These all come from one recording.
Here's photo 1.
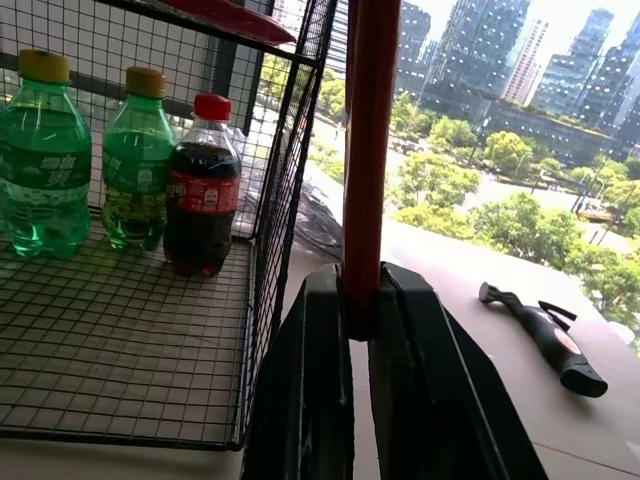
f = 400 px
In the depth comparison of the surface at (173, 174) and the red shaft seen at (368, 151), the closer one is the red shaft seen at (368, 151).
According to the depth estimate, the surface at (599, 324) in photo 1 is 20.6 in from the camera.
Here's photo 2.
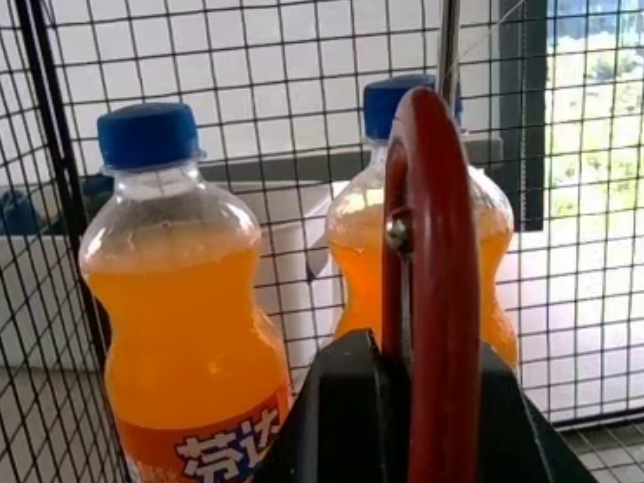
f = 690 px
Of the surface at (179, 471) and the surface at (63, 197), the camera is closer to the surface at (179, 471).
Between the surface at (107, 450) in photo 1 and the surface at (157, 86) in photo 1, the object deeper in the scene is the surface at (157, 86) in photo 1.
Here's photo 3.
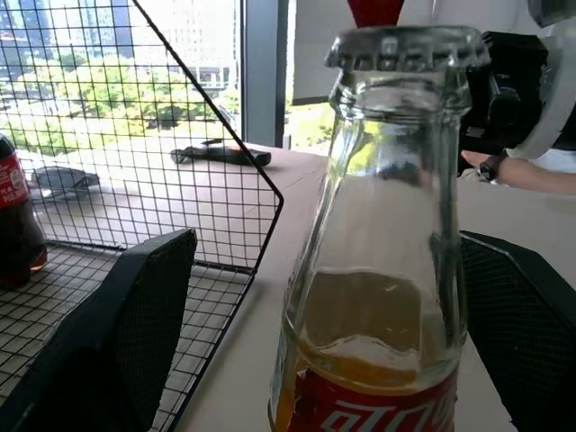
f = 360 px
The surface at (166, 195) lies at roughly 17.1 in from the camera.
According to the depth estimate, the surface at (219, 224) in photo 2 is 8.3 in from the camera.
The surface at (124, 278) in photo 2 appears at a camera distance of 7.9 in.
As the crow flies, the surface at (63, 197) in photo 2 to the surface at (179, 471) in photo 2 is 4.8 in.
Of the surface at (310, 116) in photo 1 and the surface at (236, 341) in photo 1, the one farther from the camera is the surface at (236, 341) in photo 1.
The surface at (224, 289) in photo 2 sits 8.3 in from the camera.
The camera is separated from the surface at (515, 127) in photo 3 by 6.6 in.
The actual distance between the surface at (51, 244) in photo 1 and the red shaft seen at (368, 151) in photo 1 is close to 12.8 in.
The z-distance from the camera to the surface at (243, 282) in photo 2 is 8.5 in.
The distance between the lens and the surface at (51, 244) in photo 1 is 12.2 in.
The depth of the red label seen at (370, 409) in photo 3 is 3.3 in.
